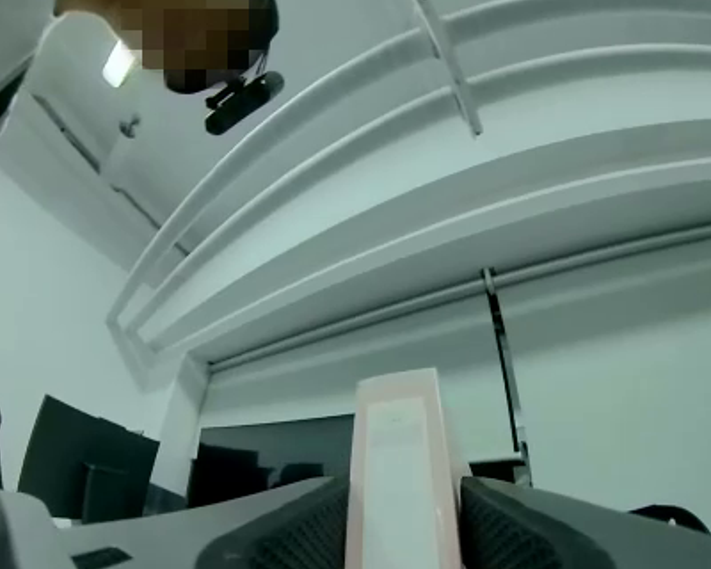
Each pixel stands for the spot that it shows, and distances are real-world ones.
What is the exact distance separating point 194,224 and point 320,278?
229.9cm

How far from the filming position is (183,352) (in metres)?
1.633

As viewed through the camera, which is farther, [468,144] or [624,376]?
[468,144]

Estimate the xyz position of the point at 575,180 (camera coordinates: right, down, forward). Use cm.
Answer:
(71.1, -39.5, 72.6)

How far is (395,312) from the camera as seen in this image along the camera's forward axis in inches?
40.44

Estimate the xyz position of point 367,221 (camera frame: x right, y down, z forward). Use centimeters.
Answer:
(4.1, -24.4, 105.5)

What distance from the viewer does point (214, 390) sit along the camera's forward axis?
1.557 metres

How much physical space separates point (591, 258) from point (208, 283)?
1.782 meters

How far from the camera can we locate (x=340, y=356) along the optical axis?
42.63 inches

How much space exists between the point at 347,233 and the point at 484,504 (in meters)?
1.086

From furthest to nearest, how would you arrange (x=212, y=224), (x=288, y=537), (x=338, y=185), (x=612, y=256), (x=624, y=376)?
(x=212, y=224) > (x=338, y=185) > (x=612, y=256) > (x=624, y=376) > (x=288, y=537)

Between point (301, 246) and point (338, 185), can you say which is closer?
point (338, 185)

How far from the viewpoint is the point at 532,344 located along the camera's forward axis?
65.4 cm

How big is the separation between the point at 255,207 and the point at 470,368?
1001 mm

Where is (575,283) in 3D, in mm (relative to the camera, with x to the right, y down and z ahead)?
(684, -35, 686)

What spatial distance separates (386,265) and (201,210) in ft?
2.678

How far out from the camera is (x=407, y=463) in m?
0.078

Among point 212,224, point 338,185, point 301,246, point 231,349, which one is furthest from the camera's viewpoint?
point 212,224

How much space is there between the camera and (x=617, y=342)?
0.502m

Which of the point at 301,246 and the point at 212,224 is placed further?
the point at 212,224

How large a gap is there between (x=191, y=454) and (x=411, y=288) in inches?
62.92

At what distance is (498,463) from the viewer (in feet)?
1.665

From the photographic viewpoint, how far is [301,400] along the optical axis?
3.469ft
